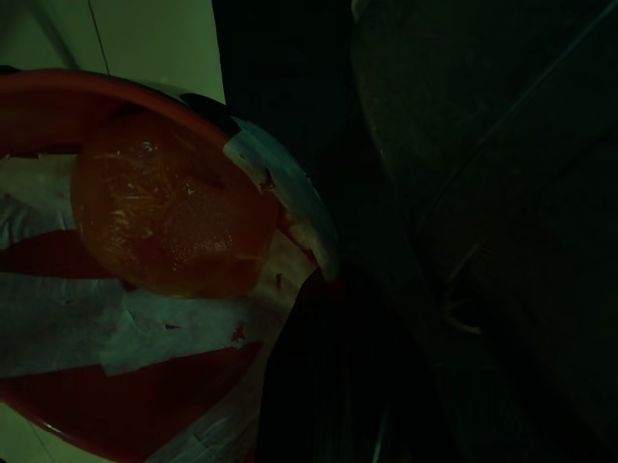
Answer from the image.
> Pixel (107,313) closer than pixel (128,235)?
no
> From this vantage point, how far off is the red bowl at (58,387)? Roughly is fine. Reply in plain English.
Approximately 5 inches.
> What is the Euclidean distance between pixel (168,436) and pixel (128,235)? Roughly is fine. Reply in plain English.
3 inches
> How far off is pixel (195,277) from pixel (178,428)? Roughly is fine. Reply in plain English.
The distance is about 2 inches.
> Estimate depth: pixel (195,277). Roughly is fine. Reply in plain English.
I'd say 5 inches.
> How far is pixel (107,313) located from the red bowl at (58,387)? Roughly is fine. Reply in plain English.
About 1 inch.
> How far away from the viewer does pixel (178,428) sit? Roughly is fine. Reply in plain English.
I'd estimate 5 inches.
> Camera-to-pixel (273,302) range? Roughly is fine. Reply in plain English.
Looks like 5 inches.
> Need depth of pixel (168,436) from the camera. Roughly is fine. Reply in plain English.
I'd say 5 inches.
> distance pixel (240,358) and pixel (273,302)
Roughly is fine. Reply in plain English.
That's roughly 1 inch.
